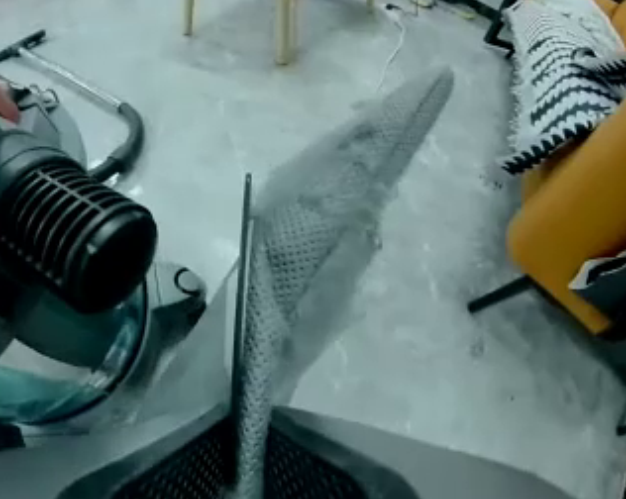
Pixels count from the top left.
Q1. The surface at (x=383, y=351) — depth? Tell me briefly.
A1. Close to 49.2 cm.

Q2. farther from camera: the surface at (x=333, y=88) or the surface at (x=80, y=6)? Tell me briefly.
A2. The surface at (x=80, y=6).

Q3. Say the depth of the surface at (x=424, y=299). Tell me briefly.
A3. That's 55.7 cm.

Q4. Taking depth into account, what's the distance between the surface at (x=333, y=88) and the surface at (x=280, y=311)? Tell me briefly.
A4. approx 90.0 cm

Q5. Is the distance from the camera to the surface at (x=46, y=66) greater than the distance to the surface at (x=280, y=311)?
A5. yes

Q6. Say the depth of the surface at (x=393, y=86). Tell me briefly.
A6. 92.4 cm from the camera.

